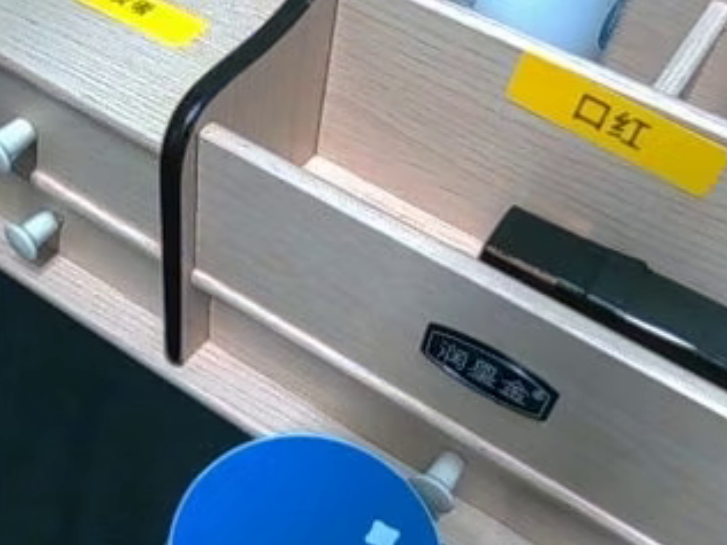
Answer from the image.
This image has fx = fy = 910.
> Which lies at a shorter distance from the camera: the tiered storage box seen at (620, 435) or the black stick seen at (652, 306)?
The tiered storage box
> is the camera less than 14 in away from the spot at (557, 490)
Yes
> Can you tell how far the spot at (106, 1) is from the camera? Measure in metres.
0.236 m
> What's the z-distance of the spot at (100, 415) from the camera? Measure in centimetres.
24.5 cm
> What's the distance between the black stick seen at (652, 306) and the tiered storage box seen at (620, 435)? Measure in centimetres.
4.3 cm
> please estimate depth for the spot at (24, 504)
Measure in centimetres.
22.5 cm
